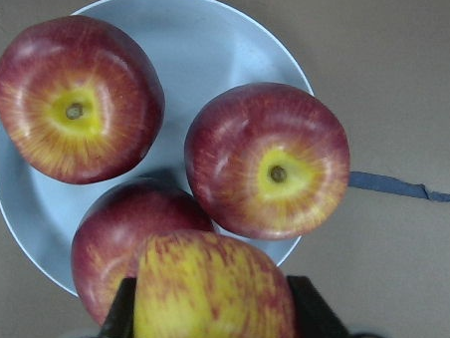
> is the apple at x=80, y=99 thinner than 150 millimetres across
yes
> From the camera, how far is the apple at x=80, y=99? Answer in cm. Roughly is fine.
20 centimetres
